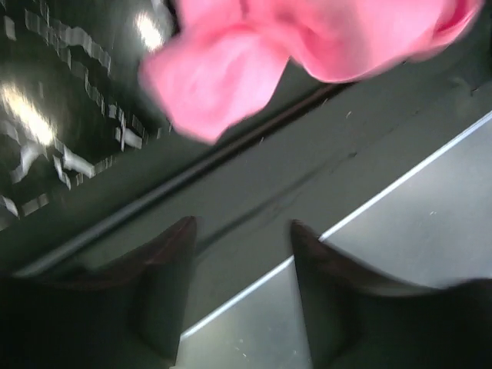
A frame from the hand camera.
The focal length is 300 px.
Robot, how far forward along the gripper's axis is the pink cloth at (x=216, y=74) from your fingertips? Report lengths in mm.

That'd be 79 mm.

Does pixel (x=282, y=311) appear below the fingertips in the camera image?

Yes.

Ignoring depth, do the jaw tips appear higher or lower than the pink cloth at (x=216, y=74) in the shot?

The jaw tips are lower in the shot.

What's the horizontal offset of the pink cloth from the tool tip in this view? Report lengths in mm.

Roughly 16 mm to the left.

